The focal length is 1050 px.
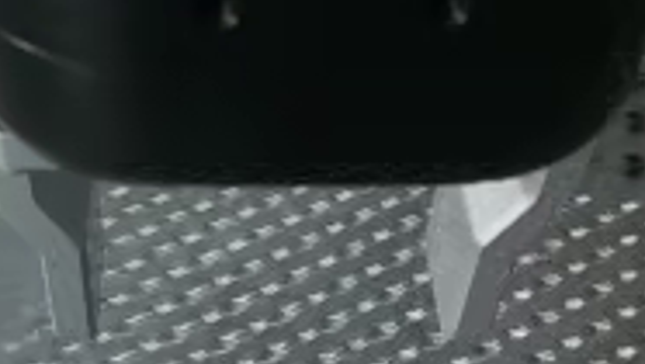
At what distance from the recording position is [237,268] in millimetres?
445

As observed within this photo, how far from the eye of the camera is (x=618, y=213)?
478mm

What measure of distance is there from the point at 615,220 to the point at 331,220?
12.2 centimetres

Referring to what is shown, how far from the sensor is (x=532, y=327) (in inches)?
16.95

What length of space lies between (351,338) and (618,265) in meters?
0.119

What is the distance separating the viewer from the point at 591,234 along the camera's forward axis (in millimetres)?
469

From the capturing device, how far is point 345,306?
43.3 cm

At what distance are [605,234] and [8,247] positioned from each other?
257 mm

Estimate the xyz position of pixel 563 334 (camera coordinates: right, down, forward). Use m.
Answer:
(0.095, 0.061, 0.429)

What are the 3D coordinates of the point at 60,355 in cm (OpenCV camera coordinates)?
(-10.4, 6.9, 40.8)

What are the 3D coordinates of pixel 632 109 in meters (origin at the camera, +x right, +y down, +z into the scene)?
(0.145, -0.033, 0.527)

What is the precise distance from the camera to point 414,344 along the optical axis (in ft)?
1.383

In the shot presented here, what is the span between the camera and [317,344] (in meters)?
0.418

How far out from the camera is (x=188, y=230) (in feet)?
1.512

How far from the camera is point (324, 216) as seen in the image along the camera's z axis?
1.544 feet
